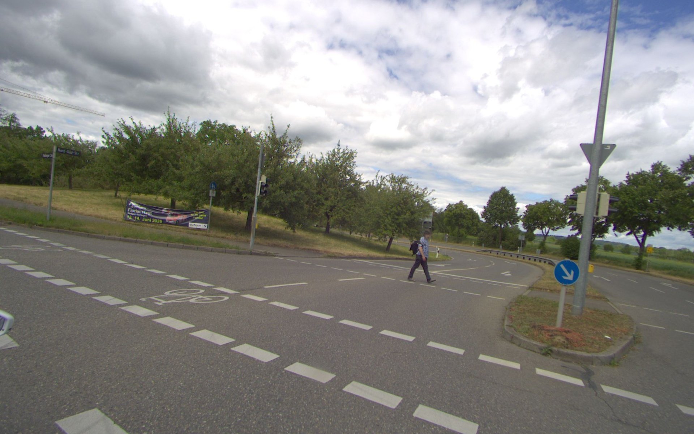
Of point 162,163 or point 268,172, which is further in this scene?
point 162,163

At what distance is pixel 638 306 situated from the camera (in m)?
12.6

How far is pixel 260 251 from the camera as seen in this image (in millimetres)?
15417

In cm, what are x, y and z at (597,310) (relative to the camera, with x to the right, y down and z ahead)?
(637, 205, 914)

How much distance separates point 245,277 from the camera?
345 inches

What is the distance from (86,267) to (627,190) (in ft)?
156

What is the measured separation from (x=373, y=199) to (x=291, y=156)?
759cm

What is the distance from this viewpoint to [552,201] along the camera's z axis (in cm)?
5838

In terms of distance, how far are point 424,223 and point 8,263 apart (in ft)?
98.2

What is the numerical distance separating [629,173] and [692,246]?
1534cm

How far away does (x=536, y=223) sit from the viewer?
6139cm

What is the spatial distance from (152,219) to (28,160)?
29746 millimetres

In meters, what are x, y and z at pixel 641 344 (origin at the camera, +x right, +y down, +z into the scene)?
(5.53, 2.13, 6.72)

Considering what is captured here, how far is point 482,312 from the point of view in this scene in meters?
7.99

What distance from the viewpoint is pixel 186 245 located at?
13.3 metres

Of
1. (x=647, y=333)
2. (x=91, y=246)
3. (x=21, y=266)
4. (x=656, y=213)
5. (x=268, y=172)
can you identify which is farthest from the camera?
(x=656, y=213)

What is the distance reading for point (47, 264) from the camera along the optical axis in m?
7.06

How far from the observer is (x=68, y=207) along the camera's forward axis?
20.6 meters

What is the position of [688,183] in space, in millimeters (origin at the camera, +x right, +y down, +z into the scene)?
(29877, -3634, 31387)

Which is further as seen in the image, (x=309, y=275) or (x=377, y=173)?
(x=377, y=173)

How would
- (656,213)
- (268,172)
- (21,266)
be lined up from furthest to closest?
(656,213) > (268,172) > (21,266)

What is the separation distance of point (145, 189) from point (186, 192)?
4774 millimetres

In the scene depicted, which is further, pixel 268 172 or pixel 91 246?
pixel 268 172
